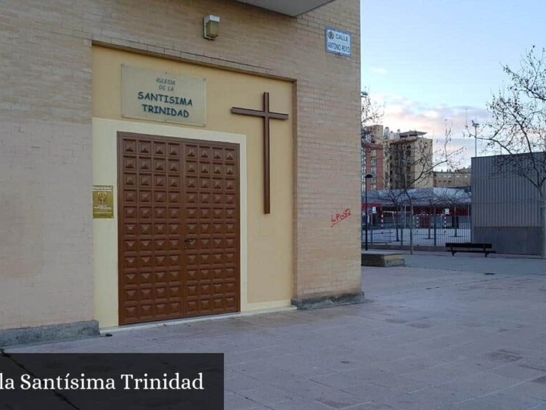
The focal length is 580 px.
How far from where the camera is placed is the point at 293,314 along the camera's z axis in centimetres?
982

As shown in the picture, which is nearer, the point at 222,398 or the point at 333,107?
the point at 222,398

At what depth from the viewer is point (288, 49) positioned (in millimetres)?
10391

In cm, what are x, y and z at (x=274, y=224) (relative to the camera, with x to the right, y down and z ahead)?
(3, 35, 1022)

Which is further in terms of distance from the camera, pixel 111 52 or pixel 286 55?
pixel 286 55

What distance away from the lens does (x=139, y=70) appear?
8682 millimetres

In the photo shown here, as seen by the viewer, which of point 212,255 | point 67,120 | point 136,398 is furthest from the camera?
point 212,255

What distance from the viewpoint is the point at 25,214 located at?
7.44 metres

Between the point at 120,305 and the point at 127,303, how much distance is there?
109 mm

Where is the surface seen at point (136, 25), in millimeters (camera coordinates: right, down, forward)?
(-2037, -2672, 8502)

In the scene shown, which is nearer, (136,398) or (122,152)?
(136,398)

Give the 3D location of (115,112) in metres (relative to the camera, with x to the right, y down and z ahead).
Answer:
(-2.33, -1.37, 8.43)

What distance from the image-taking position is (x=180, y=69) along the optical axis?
30.0 ft

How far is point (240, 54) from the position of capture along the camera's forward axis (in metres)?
9.73

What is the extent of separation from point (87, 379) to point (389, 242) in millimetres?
29431

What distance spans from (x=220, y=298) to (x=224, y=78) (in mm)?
3668

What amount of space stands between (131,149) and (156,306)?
240 centimetres

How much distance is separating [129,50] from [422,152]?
74.5 ft

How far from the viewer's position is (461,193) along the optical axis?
149ft

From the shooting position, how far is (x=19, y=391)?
17.8ft

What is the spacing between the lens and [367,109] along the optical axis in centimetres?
2739

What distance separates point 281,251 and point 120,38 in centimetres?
449

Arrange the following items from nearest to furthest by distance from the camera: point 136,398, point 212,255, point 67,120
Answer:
point 136,398 → point 67,120 → point 212,255
